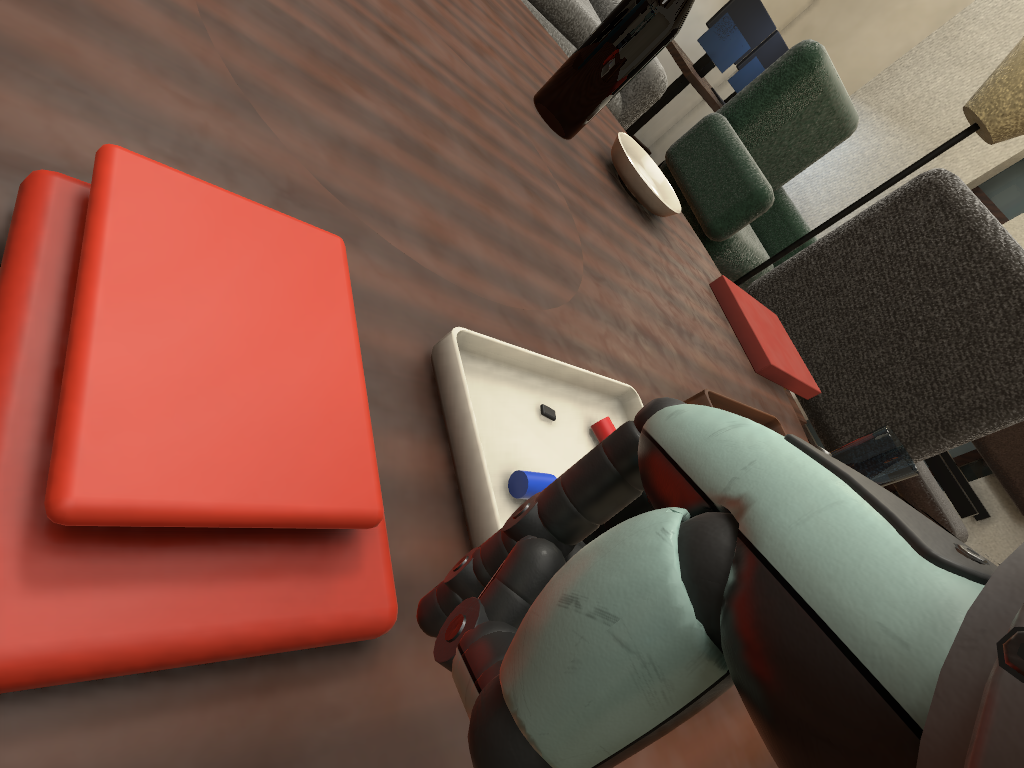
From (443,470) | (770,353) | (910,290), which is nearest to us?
(443,470)

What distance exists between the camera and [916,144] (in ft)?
10.785

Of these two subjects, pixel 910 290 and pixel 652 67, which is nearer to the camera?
pixel 910 290

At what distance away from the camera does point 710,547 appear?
7.3cm

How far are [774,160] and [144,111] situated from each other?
10.370 feet

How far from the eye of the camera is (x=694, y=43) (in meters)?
4.192

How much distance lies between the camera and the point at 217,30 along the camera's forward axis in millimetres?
319

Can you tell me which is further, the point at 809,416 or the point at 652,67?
the point at 652,67

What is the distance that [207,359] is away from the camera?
170 millimetres

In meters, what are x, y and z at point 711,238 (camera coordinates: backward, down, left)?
(-2.535, -0.646, -0.886)

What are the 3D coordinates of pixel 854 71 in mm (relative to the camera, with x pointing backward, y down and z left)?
(-3846, -2106, -2308)

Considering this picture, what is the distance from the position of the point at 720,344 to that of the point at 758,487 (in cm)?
70.2

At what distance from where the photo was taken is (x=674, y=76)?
4.391 metres

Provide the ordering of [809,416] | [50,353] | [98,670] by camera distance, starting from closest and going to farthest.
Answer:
[98,670]
[50,353]
[809,416]

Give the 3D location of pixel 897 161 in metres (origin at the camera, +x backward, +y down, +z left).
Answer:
(-3.339, -1.302, -2.256)

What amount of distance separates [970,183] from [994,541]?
1879 mm

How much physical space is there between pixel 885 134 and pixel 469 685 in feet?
14.072

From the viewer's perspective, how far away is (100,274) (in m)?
0.161

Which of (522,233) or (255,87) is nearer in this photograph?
(255,87)

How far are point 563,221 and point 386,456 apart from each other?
0.375 meters

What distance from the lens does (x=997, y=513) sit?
108.07 inches

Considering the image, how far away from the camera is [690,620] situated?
0.070 m

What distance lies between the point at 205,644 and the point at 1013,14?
454.2 centimetres
